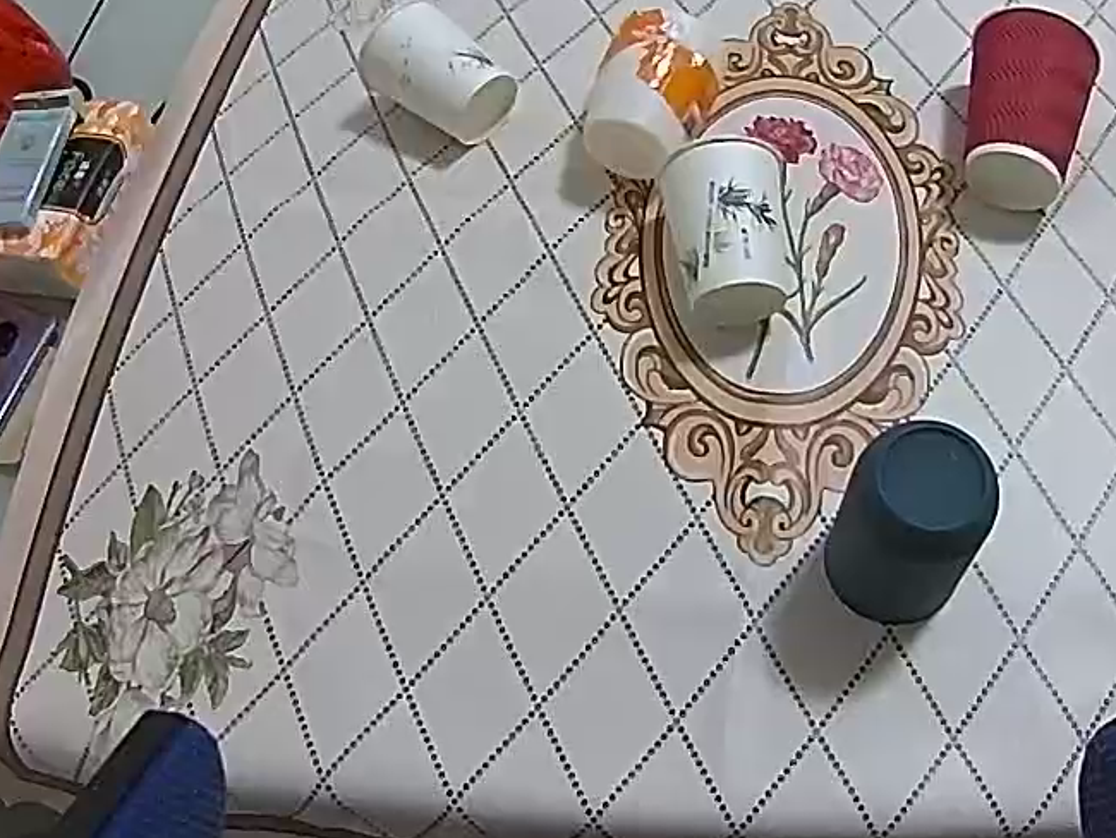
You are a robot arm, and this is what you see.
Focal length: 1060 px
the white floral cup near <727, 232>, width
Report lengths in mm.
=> About 63 millimeters, judging by the image.
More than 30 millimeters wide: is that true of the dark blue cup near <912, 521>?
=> Yes.
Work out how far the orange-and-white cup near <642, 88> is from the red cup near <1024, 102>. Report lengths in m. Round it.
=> Just about 0.23 meters.
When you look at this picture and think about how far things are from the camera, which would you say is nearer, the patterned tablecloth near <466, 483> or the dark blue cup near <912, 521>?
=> Looks like the dark blue cup.
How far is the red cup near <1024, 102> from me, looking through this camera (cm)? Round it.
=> Roughly 58 centimeters.
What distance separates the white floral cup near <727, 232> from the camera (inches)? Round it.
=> Around 22 inches.
